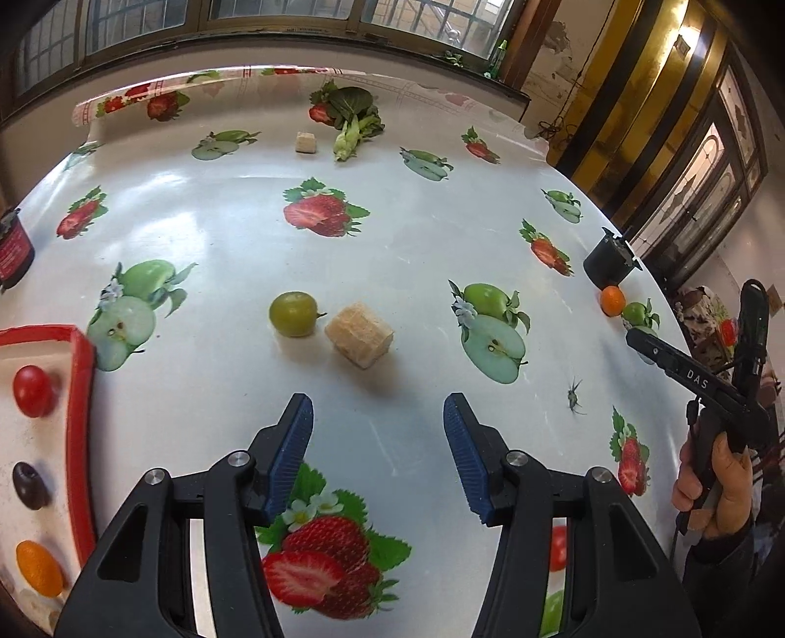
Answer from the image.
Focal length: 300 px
If the red tomato at (560, 532) slid steadily leftward across the picture while the green grape at (293, 311) stayed put, would their side-to-side gap shrink at first?
a: yes
b: no
-> a
If a tracker's offset is estimated x minus true x (rightward positive), and it put the estimate on the green grape at (293, 311) when the truth was the red tomato at (560, 532), is the offset negative or positive?
a: negative
b: positive
-> a
Turn the image upside down: which of the green grape at (293, 311) or the red tomato at (560, 532) would now appear higher?
a: the red tomato
b: the green grape
-> a
